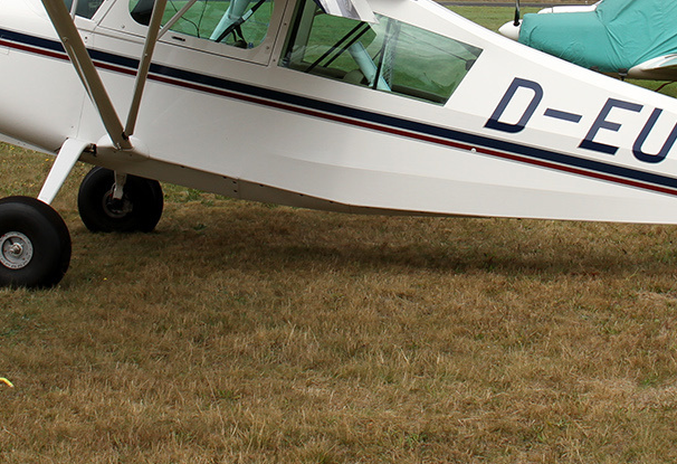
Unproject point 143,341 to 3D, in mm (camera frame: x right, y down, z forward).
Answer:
(-1068, 587, 5697)

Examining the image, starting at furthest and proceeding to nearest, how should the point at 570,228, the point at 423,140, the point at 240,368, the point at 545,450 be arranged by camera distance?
the point at 570,228
the point at 423,140
the point at 240,368
the point at 545,450

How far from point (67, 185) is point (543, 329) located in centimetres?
605

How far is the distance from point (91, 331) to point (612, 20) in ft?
41.0

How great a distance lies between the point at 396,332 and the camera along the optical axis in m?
5.84

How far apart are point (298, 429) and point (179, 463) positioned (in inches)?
22.2

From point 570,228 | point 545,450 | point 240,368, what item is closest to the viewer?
point 545,450

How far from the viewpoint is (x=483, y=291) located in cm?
665

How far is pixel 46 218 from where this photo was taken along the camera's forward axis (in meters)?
6.37

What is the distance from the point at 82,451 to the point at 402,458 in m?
1.34

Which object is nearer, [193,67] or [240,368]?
[240,368]

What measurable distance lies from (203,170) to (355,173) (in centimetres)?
105

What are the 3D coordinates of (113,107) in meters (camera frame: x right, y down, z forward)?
(-1.47, -0.83, 6.59)

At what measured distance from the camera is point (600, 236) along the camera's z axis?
8.30 m

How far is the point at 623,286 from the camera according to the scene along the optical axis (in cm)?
674

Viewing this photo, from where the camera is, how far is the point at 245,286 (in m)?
6.78

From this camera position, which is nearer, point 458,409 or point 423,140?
point 458,409

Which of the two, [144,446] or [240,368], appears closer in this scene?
[144,446]

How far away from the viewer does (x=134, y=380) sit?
16.8 feet

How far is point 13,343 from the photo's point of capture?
5599 mm

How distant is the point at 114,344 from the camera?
18.5 ft

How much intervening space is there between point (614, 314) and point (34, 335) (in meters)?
3.44

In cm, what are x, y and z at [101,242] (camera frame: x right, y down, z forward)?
(-185, 5, 800)
